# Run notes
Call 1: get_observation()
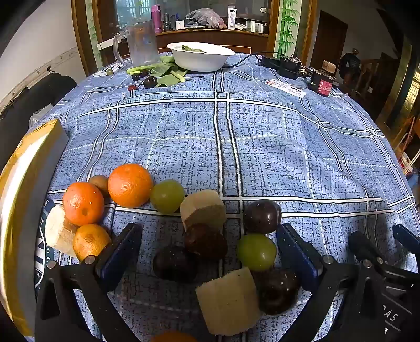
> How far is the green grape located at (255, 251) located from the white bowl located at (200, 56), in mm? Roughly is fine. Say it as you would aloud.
three hundred twenty-six millimetres
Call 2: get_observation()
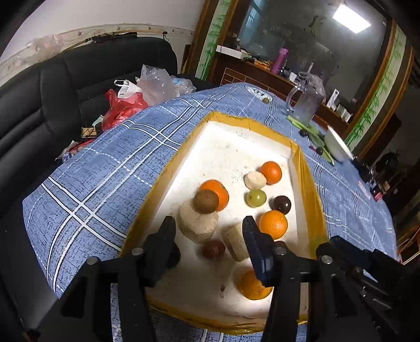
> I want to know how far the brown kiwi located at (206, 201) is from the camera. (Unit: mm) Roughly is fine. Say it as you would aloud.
one hundred thirty-five millimetres
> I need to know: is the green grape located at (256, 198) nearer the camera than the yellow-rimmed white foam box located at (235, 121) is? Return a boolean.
true
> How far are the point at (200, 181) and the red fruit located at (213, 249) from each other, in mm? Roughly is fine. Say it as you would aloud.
ninety millimetres
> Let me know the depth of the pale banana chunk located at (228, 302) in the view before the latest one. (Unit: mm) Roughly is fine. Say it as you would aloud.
sixty-two millimetres
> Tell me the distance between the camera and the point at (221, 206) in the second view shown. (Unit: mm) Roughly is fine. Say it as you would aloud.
one hundred sixty-six millimetres
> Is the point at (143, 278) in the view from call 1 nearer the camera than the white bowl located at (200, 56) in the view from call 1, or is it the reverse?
the point at (143, 278) in the view from call 1
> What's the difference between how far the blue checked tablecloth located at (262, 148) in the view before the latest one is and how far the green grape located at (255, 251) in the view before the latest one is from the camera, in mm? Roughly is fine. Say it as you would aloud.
seventy-two millimetres
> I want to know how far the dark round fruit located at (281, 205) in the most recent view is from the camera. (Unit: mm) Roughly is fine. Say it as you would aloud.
one hundred ninety-six millimetres
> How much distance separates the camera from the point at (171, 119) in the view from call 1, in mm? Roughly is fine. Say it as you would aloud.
one hundred eighty-eight millimetres
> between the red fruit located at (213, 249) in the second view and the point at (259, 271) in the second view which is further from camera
the red fruit located at (213, 249) in the second view
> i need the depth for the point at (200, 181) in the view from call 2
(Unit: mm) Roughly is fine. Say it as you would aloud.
two hundred six millimetres
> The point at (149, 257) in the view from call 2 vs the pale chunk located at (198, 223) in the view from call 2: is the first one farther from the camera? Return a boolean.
false
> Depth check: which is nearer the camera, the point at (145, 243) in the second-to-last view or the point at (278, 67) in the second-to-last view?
the point at (145, 243) in the second-to-last view
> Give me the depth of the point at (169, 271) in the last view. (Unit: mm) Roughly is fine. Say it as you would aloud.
one hundred twenty-five millimetres
